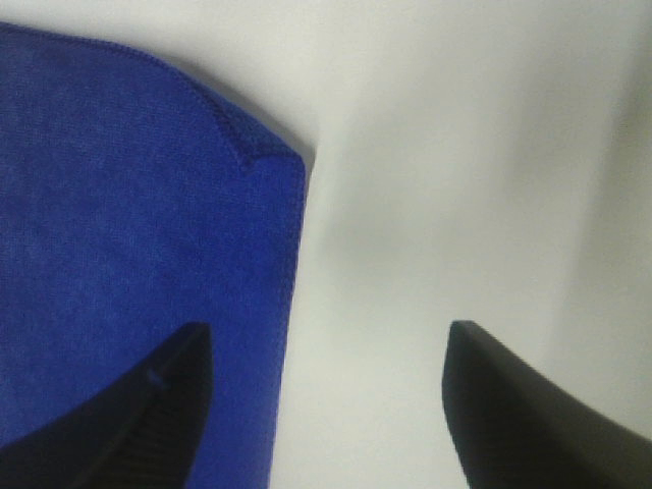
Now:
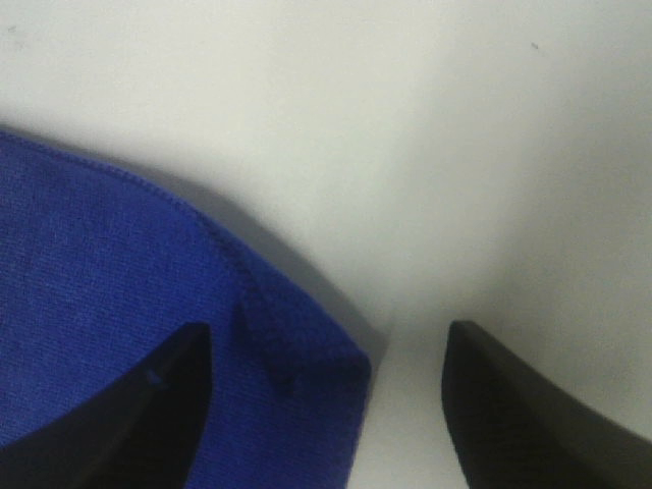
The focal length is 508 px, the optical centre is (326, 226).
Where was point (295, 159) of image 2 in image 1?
[238, 34]
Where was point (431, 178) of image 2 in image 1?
[335, 38]
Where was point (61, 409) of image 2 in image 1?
[97, 231]
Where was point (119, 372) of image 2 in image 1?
[135, 199]
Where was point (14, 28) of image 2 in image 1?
out of view
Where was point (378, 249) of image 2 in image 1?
[304, 94]
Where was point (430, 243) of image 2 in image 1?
[339, 86]
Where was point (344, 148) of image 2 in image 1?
[272, 22]
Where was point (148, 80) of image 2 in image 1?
out of view
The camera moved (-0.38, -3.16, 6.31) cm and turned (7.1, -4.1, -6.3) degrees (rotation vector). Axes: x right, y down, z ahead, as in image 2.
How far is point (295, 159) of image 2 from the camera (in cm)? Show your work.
Match in image 1: (238, 34)
Lens distortion: small
With the camera's turn undone = (238, 34) rotated by (-7.1, 4.1, 6.3) degrees = (295, 98)
Disparity in y = 98 - 159 = -61 px
Pixels from centre = 98 - 226 = -128 px
Depth = (focal length × move down - pixels from centre × move ahead) / disparity = (508 × (-3.16) - (-128) × 6.31) / (-61) = (-1605.28 - (-807.68)) / (-61) = -797.6 / (-61) = 13.1 cm
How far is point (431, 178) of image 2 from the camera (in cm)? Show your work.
Match in image 1: (335, 38)
Lens distortion: small
With the camera's turn undone = (335, 38) rotated by (-7.1, 4.1, 6.3) degrees = (387, 110)
Disparity in y = 110 - 178 = -68 px
Pixels from centre = 110 - 226 = -116 px
Depth = (focal length × move down - pixels from centre × move ahead) / disparity = (508 × (-3.16) - (-116) × 6.31) / (-68) = (-1605.28 - (-731.96)) / (-68) = -873.32 / (-68) = 12.8 cm
